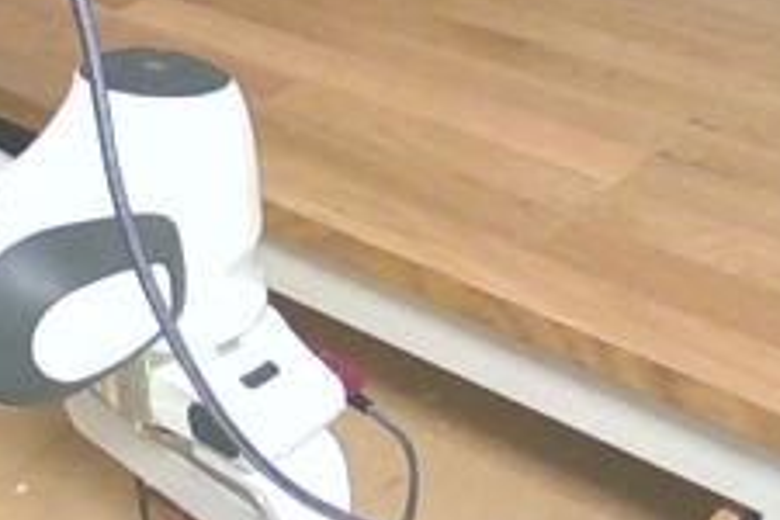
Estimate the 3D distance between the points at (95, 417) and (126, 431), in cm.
3.0
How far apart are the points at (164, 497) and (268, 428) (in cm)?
14.9
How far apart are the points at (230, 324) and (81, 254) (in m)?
0.115
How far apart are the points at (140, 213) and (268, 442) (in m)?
0.128
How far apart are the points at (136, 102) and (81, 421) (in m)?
0.261
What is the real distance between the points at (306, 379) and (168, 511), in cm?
15.4
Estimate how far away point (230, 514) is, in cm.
68.6
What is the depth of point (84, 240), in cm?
55.4
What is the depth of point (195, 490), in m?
0.704
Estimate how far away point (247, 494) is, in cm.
67.0
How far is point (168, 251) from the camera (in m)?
0.575
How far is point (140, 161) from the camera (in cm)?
58.1
